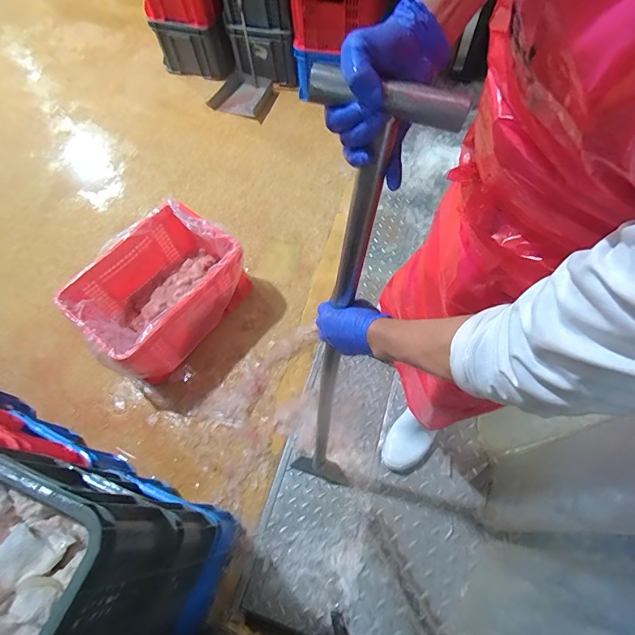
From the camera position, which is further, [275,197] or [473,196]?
[275,197]

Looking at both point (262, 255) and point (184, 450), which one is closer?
point (184, 450)

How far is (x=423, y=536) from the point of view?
1.056m

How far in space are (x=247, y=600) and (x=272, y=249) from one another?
1146 mm

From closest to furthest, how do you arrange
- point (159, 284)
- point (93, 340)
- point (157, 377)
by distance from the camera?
point (93, 340)
point (157, 377)
point (159, 284)

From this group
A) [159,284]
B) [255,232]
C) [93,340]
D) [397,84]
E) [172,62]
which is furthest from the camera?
[172,62]

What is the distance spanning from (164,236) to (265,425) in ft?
2.488

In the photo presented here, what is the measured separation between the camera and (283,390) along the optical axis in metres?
1.277

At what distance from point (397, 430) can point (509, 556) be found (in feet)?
1.353

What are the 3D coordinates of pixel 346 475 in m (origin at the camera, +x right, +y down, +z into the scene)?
(0.084, 0.463, 1.137)

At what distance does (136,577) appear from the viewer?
580 mm

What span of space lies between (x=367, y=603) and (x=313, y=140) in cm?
173.8

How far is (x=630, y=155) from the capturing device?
18.9cm

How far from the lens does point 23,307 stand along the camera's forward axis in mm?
1513

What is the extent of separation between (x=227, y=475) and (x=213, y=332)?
0.474 meters

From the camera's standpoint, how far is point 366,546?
1.062 meters

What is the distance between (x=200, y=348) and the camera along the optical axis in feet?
4.406

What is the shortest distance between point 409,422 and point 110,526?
852mm

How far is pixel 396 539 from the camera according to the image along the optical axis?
3.481 ft

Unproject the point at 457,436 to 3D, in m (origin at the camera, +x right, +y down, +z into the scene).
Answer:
(0.420, 0.359, 1.167)

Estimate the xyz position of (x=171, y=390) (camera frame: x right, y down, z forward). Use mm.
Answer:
(-497, 249, 1316)

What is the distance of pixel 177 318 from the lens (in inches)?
46.26

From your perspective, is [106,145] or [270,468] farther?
[106,145]
